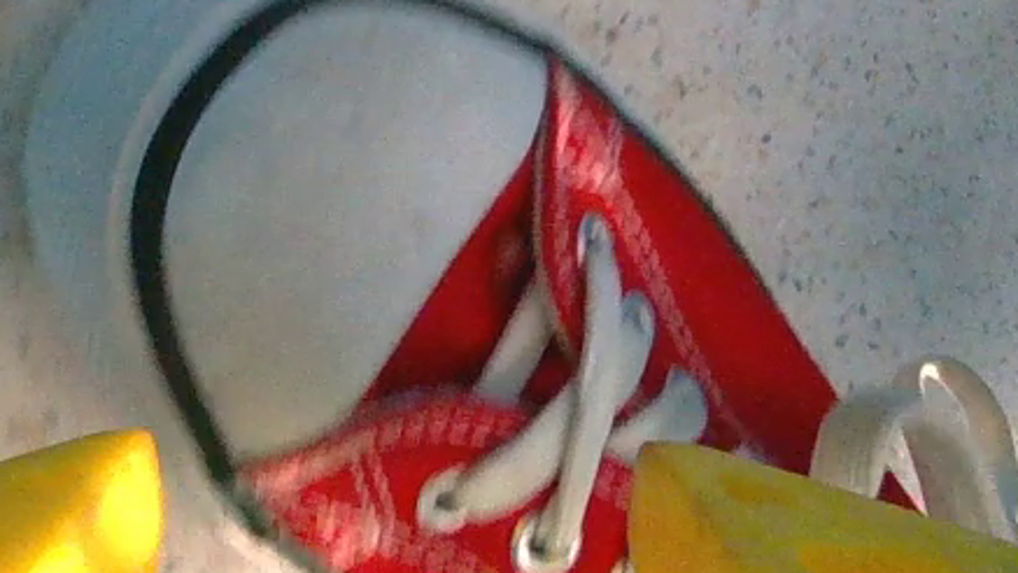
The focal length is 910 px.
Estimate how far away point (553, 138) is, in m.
0.124
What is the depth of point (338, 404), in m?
0.114
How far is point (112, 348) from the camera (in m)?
0.140
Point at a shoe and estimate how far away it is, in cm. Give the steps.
Location: (425, 285)
Opposite edges: (257, 533), (569, 47)
Size in the image = √((569 − 257)² + (533 − 47)²) = 578 px
Actual size ≈ 7.8 cm
Distance from the camera = focal length × actual size ÷ size in the image = 910 × 7.8 ÷ 578 = 12.3 cm
